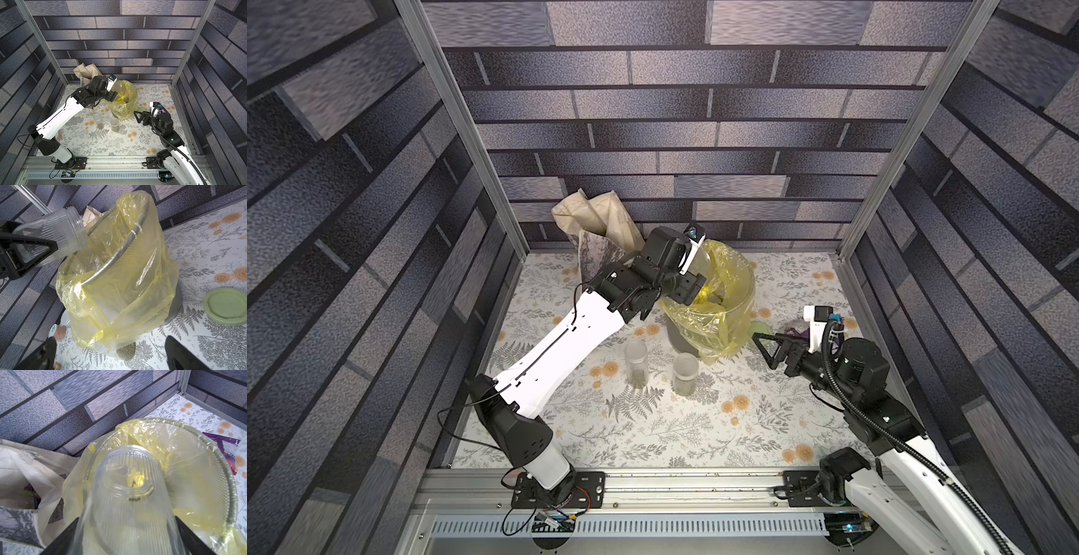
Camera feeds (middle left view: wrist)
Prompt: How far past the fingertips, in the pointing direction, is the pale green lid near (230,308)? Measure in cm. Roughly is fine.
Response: 13

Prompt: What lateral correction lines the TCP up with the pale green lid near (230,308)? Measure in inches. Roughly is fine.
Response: 10 to the right

